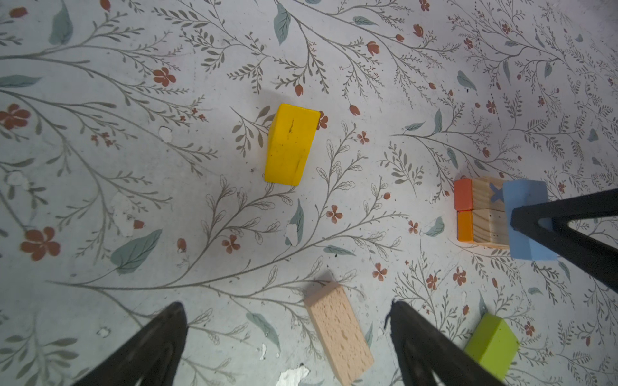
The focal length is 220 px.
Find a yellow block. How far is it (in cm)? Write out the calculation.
Position in the image: (294, 122)
Opposite edges: (277, 183), (299, 107)
Span in pixels = √((299 - 277)² + (183 - 107)²) = 79 px
True span ≈ 5.7 cm
Depth = focal length · true span / span in pixels = 220 · 5.7 / 79 = 15.9 cm
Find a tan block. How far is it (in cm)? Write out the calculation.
Position in the image: (329, 308)
Opposite edges: (321, 342), (359, 326)
Span in pixels = √((359 - 321)² + (342 - 326)²) = 41 px
True span ≈ 3.1 cm
Depth = focal length · true span / span in pixels = 220 · 3.1 / 41 = 16.6 cm
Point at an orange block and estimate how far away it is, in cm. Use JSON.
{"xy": [464, 216], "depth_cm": 21.7}
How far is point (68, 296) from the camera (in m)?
0.129
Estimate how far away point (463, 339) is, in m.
0.204
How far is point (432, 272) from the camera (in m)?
0.205
